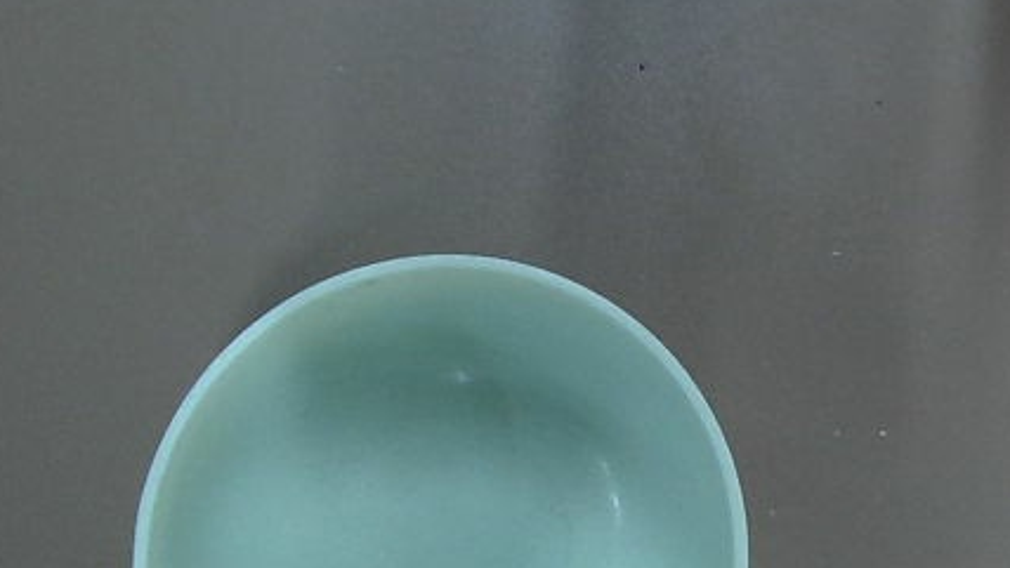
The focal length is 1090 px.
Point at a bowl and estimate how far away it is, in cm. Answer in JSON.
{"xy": [440, 557], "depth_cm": 29.1}
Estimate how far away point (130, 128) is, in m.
0.306
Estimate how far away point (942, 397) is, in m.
0.310
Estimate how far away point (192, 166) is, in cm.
30.6
